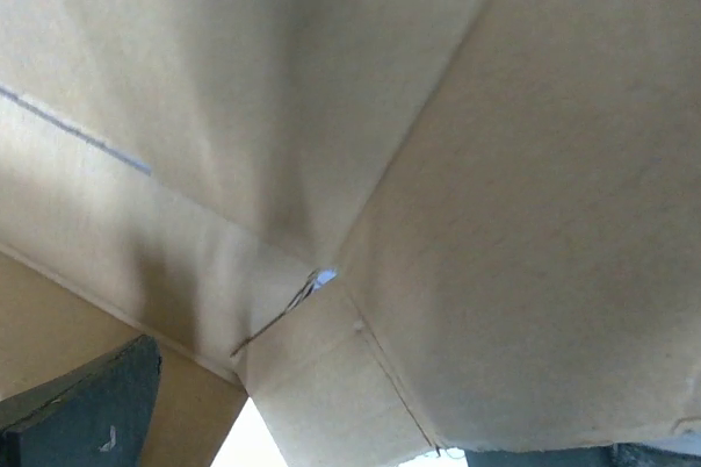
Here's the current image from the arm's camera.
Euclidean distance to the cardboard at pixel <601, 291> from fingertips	8.9 centimetres
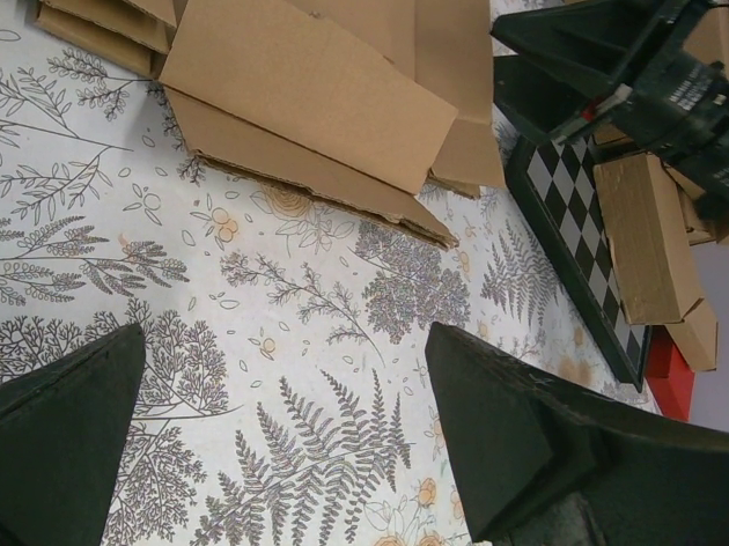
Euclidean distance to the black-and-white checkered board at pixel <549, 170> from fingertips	41.9 centimetres
